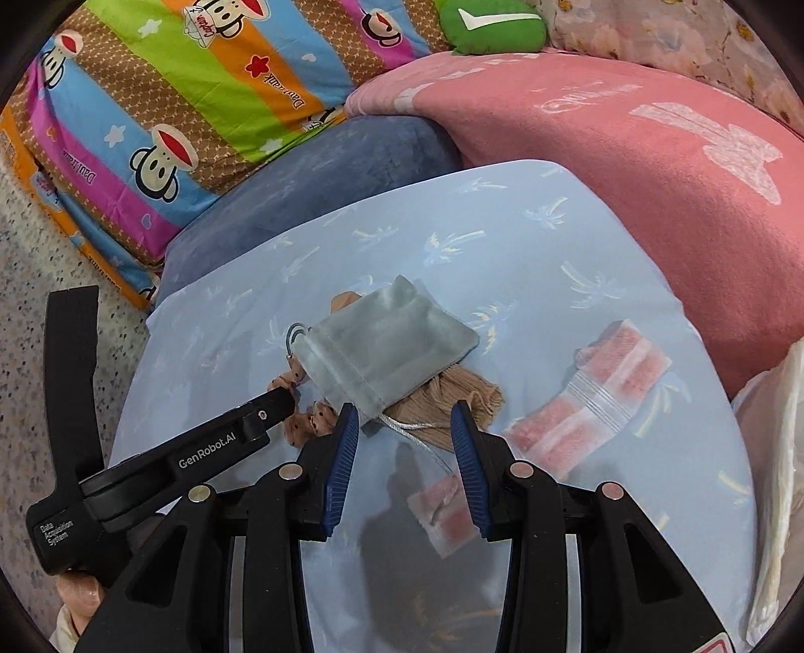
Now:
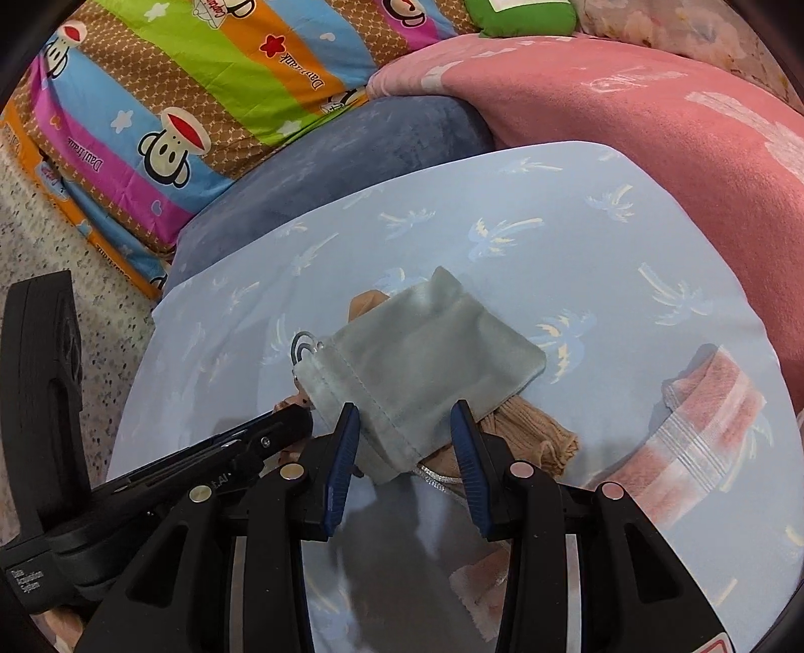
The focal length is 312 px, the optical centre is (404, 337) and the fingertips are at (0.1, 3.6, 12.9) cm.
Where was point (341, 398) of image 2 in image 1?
[327, 363]
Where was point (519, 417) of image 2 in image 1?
[457, 378]
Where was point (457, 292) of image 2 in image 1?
[412, 293]
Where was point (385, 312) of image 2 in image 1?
[358, 307]
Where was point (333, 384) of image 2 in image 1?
[320, 354]
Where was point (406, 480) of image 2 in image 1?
[373, 426]
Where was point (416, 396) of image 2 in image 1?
[382, 362]
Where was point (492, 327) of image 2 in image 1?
[438, 316]
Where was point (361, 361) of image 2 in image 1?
[341, 338]
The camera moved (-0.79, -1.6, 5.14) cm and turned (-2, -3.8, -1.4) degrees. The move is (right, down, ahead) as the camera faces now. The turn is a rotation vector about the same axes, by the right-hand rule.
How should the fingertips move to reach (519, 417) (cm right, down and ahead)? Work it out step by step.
In image 1: (457, 378)
Lens distortion: too large to triangulate
Depth by eye ≈ 12.0 cm
Right of the camera ≈ 4.8 cm
Down from the camera ≈ 3.3 cm
Offset = (right, down, depth) − fingertips = (4.8, 3.3, 12.0) − (0.1, 3.6, 12.9) = (4.7, -0.3, -0.9) cm
Would the fingertips close on that exact spot? maybe
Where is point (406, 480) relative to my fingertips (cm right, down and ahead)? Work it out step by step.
In image 1: (373, 426)
Lens distortion: too large to triangulate
Depth by eye ≈ 13.0 cm
Right of the camera ≈ 0.1 cm
Down from the camera ≈ 6.4 cm
Offset = (right, down, depth) − fingertips = (0.1, 6.4, 13.0) − (0.1, 3.6, 12.9) = (0.0, 2.8, 0.1) cm
Would the fingertips close on that exact spot? no
